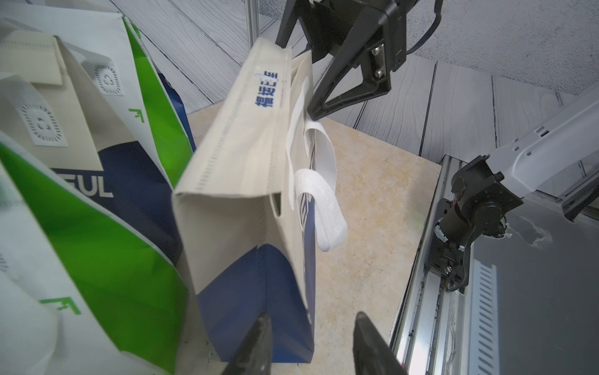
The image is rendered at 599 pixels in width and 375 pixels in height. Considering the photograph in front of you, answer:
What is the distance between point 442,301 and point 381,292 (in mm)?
102

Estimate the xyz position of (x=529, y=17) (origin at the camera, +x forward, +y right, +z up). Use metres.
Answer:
(0.412, 0.438, 0.333)

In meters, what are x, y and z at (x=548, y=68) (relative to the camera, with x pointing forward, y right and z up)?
(0.436, 0.504, 0.254)

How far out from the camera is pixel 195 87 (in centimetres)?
63.1

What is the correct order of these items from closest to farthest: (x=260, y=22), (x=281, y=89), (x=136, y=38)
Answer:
(x=281, y=89) < (x=136, y=38) < (x=260, y=22)

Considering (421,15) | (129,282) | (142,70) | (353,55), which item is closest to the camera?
(353,55)

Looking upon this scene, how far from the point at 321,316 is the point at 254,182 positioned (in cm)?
28.6

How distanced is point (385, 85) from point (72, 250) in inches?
10.35

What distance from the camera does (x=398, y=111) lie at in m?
0.641

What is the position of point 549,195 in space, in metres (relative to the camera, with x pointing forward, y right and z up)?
(0.539, 0.627, 0.006)

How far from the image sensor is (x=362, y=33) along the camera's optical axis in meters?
0.152

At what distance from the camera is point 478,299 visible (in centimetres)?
34.7

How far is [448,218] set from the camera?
0.397m

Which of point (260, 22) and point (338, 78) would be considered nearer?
point (338, 78)

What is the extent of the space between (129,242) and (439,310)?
16.22 inches

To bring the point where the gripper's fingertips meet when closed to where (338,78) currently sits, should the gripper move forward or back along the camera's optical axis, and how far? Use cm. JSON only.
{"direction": "forward", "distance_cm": 7.2}

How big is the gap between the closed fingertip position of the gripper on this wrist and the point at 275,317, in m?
0.031

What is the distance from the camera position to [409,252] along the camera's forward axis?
1.296 ft

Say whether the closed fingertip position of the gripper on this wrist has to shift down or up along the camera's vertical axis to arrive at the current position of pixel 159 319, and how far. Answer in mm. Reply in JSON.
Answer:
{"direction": "down", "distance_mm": 65}

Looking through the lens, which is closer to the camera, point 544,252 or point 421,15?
point 544,252

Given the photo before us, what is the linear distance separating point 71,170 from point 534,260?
0.701 m

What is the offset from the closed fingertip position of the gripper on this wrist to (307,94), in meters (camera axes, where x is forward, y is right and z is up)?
(0.088, 0.001, 0.134)

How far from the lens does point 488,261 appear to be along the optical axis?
397mm

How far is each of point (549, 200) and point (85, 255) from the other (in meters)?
0.864

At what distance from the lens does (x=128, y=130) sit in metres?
0.212

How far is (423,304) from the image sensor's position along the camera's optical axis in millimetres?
334

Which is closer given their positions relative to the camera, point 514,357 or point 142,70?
point 142,70
